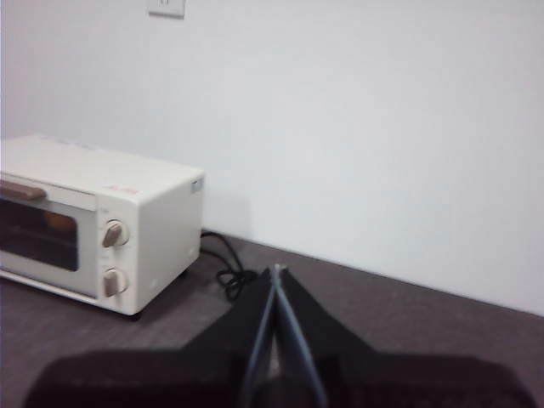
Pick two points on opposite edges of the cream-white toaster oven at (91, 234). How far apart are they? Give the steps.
True span ≈ 26.1 cm
Edges: (78, 300), (109, 151)
Apparent span = sqrt((109 - 78)^2 + (300 - 151)^2) = 152 px
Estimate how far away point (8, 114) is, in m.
1.007
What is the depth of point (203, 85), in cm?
84.5
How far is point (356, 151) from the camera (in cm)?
79.8
